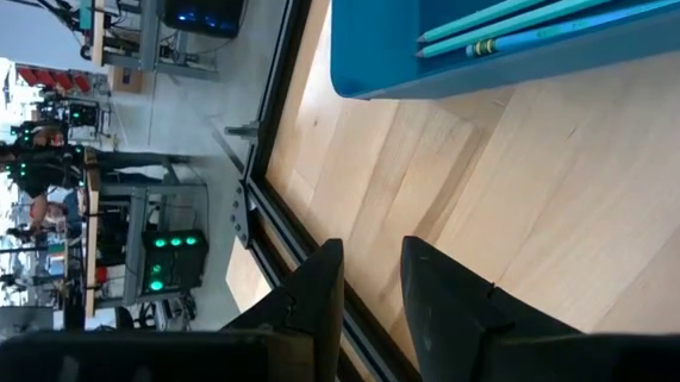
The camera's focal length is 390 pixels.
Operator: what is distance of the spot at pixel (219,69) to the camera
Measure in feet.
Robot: approx. 9.8 feet
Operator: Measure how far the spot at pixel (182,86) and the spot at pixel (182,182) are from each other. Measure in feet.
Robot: approx. 3.6 feet
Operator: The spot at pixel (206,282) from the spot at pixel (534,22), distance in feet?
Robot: approx. 11.3 feet
